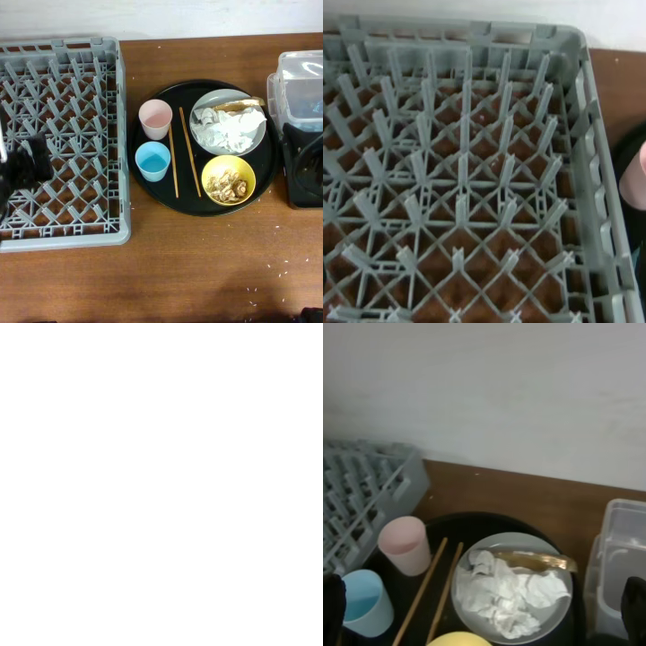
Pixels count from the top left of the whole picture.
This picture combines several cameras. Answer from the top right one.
Pointing the fingers straight at the grey dishwasher rack at (412,34) calls for a shift of four inches left and zero inches up.
Depth-wise, along the approach, the grey dishwasher rack at (412,34) lies in front of the fingers by seventeen inches.
